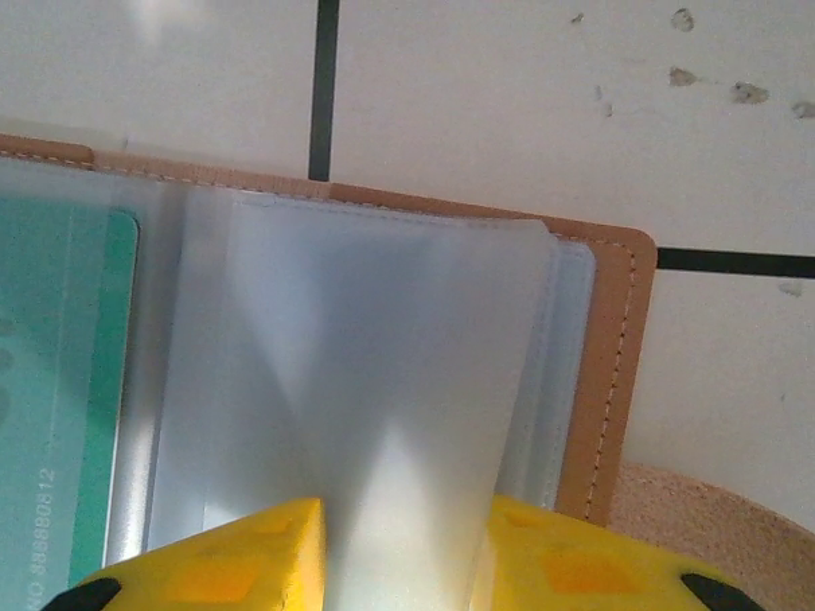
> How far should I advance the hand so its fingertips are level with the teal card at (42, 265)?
0.019 m
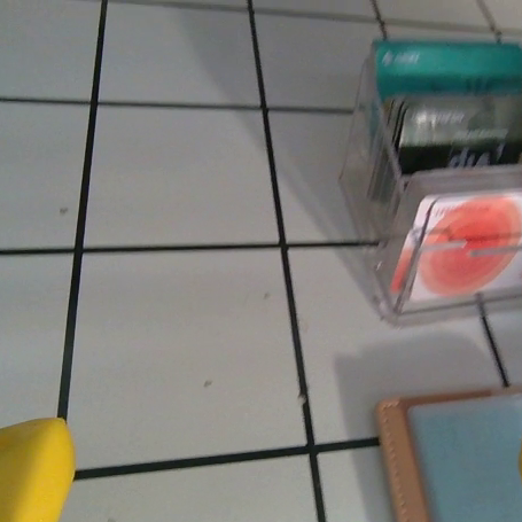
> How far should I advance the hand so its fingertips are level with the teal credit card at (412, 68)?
0.171 m
